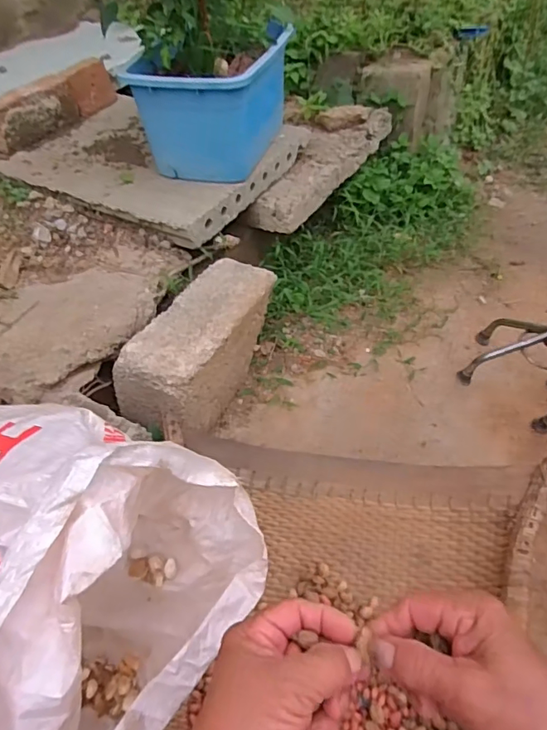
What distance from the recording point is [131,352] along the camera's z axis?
32.26 inches

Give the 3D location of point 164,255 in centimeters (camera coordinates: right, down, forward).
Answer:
(-22.1, -22.2, 102.0)

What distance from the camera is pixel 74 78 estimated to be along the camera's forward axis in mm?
1272

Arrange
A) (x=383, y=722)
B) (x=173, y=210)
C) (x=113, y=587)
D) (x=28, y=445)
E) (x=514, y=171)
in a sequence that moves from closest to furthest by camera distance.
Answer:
(x=28, y=445) < (x=113, y=587) < (x=383, y=722) < (x=173, y=210) < (x=514, y=171)

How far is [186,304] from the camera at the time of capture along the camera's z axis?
3.051ft

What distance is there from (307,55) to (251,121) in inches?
25.62

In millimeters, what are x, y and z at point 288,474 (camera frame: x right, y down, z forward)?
(21, 158, 723)

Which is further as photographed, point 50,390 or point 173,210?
point 173,210

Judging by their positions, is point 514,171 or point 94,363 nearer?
point 94,363

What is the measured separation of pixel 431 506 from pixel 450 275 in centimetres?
78.1

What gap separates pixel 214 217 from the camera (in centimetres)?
101.8

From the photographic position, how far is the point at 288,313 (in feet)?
3.768

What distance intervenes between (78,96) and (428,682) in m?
1.470

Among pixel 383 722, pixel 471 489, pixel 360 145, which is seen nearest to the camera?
pixel 383 722

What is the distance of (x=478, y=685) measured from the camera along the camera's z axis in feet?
0.825

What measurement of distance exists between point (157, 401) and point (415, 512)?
42.2 cm

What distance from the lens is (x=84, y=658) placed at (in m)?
0.492

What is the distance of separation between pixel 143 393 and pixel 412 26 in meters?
1.420

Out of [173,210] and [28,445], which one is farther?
[173,210]

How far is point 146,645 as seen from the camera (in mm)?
482

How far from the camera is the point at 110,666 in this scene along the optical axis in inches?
19.47

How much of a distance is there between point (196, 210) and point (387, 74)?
0.832m

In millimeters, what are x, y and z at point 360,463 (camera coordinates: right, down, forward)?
(126, 143, 728)
